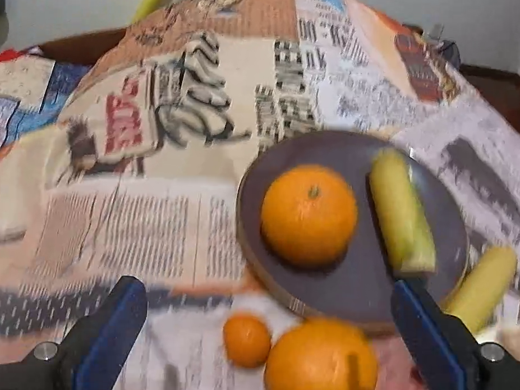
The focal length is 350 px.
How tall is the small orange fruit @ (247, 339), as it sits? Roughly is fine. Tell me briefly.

It stands 1 inch high.

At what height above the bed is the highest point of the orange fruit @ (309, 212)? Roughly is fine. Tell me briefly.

Its top is 2 inches up.

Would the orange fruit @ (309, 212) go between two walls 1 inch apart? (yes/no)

No.

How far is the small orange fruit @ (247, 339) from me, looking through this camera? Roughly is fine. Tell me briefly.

Depth: 7 inches.

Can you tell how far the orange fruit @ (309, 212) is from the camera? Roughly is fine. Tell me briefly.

Somewhere near 8 inches.

